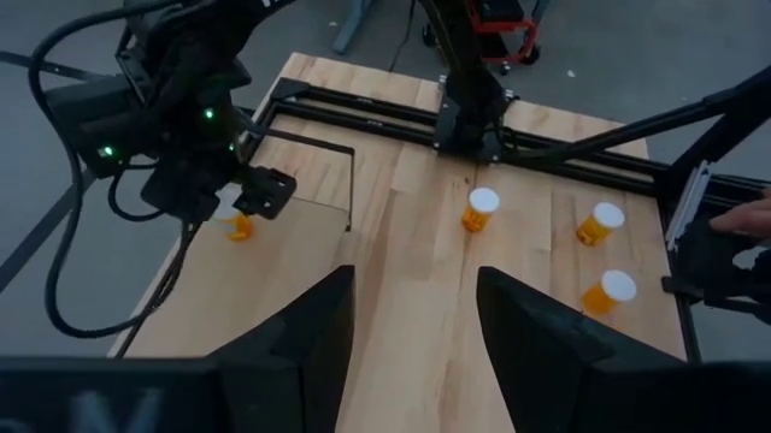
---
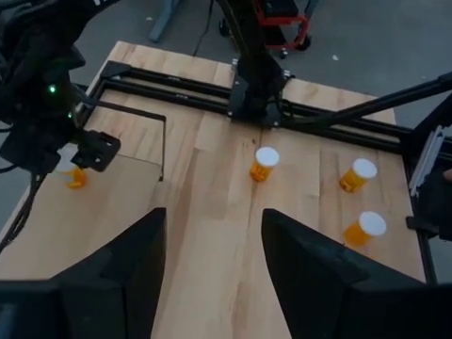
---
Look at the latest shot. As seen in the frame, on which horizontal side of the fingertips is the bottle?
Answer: Left
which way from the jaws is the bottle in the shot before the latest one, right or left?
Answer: Left
